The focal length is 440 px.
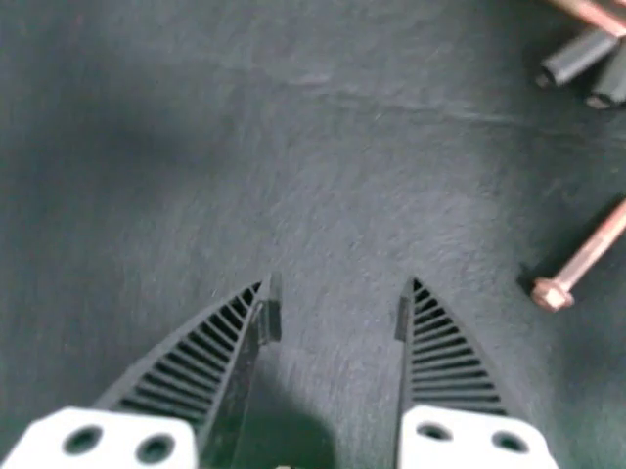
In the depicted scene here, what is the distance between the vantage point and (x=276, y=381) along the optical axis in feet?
0.778

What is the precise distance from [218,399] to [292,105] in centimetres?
18.6

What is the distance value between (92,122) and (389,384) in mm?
214

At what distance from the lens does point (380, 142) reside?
0.240 m

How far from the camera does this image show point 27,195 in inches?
9.60

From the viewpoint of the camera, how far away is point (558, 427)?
0.233 metres

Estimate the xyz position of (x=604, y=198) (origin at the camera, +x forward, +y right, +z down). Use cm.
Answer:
(23.6, 15.9, -1.6)

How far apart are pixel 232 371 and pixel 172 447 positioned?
0.98 inches

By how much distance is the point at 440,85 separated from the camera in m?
0.241

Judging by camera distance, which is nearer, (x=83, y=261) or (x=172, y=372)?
(x=172, y=372)

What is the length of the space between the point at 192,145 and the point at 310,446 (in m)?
0.173

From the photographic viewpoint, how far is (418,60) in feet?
0.793

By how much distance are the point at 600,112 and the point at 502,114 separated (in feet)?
0.171

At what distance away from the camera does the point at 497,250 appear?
0.775 ft

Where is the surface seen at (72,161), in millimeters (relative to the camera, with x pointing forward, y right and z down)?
(244, -127, -37)

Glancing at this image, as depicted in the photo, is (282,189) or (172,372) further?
(282,189)

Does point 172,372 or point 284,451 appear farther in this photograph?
point 284,451

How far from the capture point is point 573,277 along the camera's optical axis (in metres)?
0.225

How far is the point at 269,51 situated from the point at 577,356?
231 millimetres

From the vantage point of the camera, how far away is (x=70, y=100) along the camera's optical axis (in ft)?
0.805

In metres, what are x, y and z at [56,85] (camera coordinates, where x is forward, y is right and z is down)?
(0.246, -0.137, -0.080)
